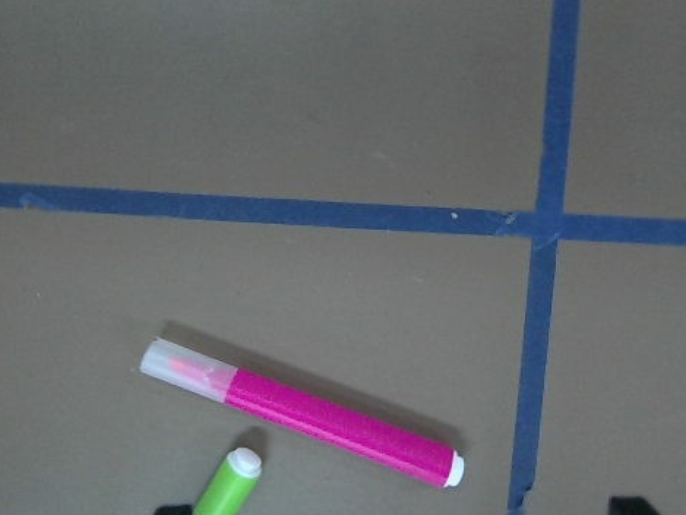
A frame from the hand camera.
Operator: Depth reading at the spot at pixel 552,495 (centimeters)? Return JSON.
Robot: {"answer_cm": 26.5}
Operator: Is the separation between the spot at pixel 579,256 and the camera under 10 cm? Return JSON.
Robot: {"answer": false}
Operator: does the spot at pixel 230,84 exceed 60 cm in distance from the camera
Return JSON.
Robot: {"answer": false}
